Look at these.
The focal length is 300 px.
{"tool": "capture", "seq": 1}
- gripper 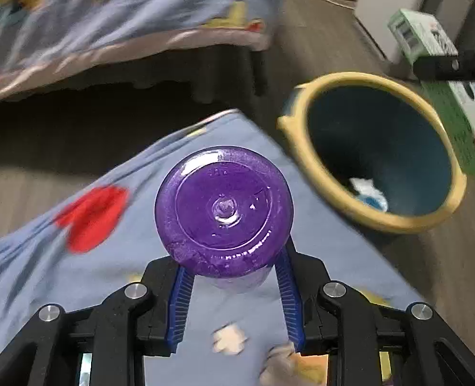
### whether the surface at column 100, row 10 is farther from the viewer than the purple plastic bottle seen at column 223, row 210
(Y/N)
Y

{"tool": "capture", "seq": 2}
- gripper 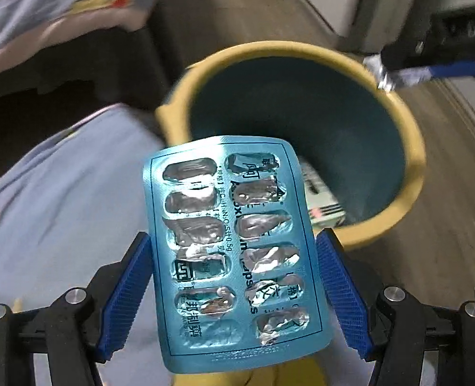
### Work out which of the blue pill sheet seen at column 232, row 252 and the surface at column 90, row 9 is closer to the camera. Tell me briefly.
The blue pill sheet seen at column 232, row 252 sits closer.

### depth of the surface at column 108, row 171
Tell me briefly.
Roughly 25.4 centimeters from the viewpoint.

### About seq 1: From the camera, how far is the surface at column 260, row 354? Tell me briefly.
Roughly 24.3 centimeters.

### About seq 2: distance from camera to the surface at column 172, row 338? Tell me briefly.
Roughly 10.0 centimeters from the viewpoint.

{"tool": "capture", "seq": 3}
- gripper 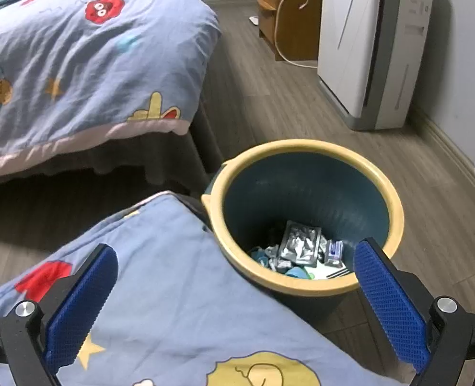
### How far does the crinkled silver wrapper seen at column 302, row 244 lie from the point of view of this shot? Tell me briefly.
It's roughly 52.1 centimeters from the lens.

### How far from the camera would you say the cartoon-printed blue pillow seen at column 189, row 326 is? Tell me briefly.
The camera is 29.5 centimeters from the cartoon-printed blue pillow seen at column 189, row 326.

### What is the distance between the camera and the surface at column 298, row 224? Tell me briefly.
About 56.2 centimeters.

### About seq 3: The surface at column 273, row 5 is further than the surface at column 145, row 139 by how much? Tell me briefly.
Roughly 68.5 centimeters farther from the camera.

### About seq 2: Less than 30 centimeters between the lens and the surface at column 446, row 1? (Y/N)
N

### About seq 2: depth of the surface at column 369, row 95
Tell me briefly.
About 32.0 centimeters.

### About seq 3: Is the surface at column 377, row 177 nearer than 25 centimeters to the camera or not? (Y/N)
N

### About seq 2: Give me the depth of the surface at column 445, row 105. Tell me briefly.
Its depth is about 69.1 centimeters.

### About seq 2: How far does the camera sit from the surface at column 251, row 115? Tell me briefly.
39.5 centimeters or so.

